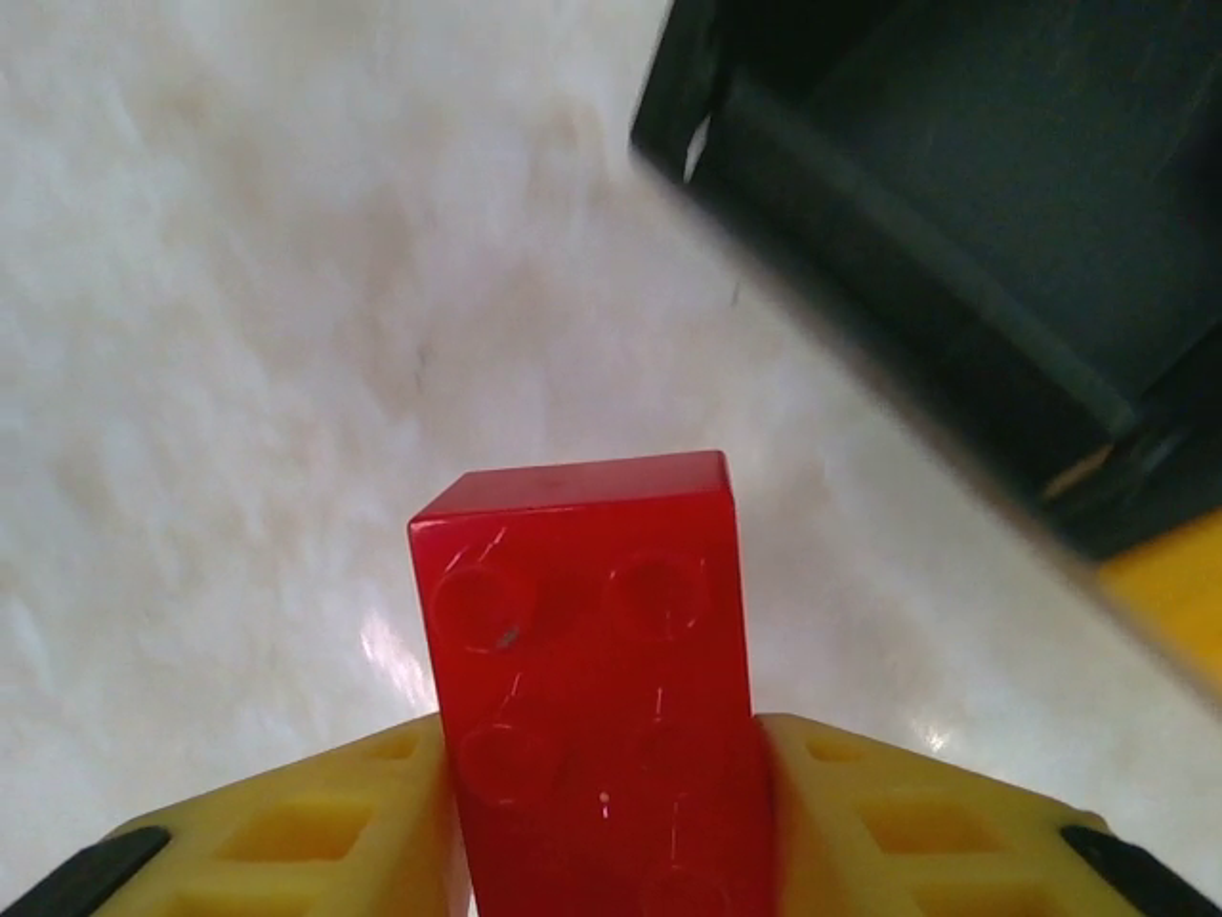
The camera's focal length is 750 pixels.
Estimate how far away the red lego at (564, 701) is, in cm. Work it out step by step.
Actual size ≈ 3.0 cm
Edge pixels: (444, 717), (747, 677)
Size in pixels = √((747 − 444)² + (717 − 677)²) = 306 px
Depth = focal length × actual size / size in pixels = 750 × 3.0 / 306 = 7.4 cm
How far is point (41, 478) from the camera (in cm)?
21.5
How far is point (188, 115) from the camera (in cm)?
21.4
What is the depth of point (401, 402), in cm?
19.3
